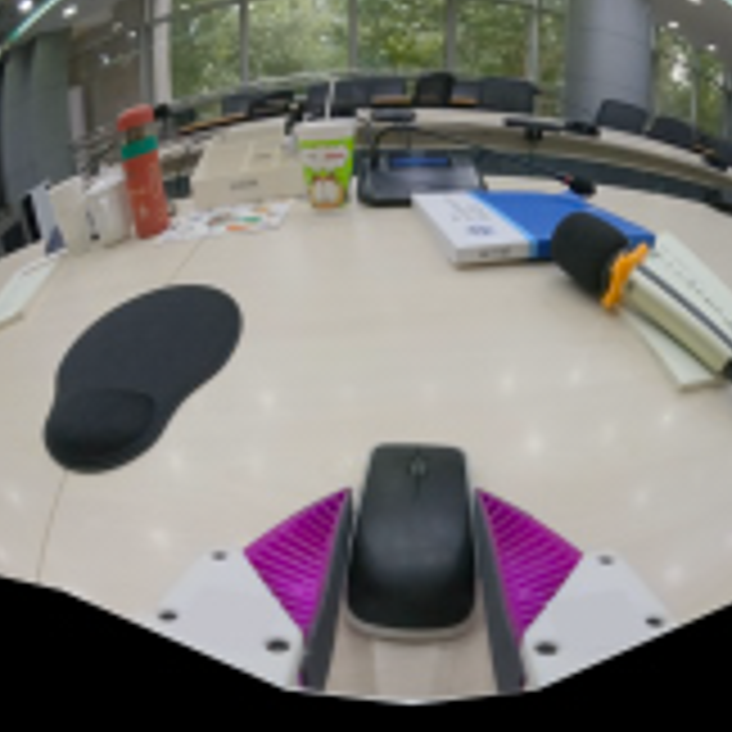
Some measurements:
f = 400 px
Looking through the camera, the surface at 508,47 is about 144.3 in away.
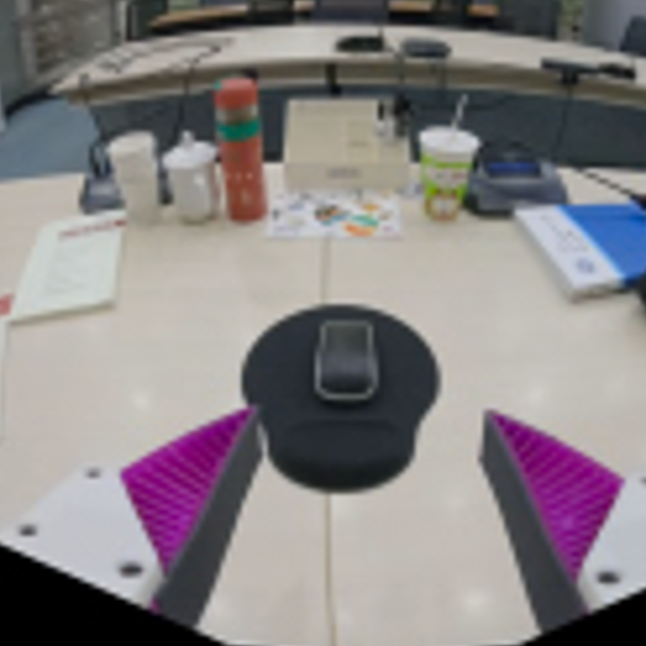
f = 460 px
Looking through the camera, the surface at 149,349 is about 21.1 in away.
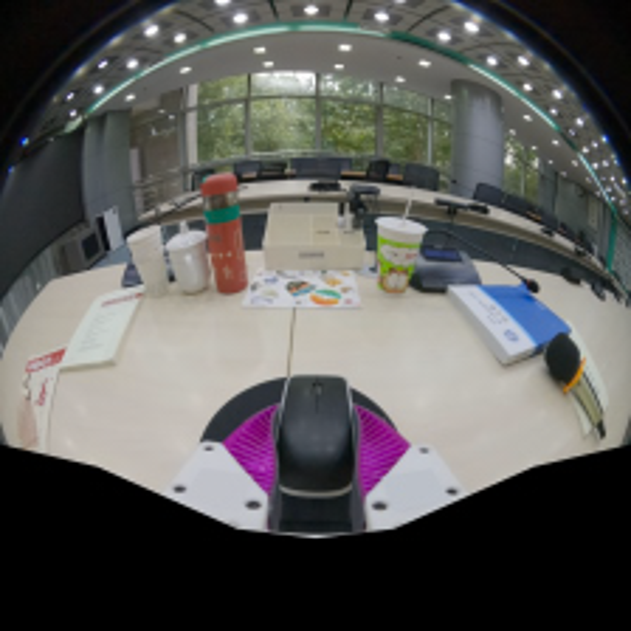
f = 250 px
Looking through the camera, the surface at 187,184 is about 156.7 in away.
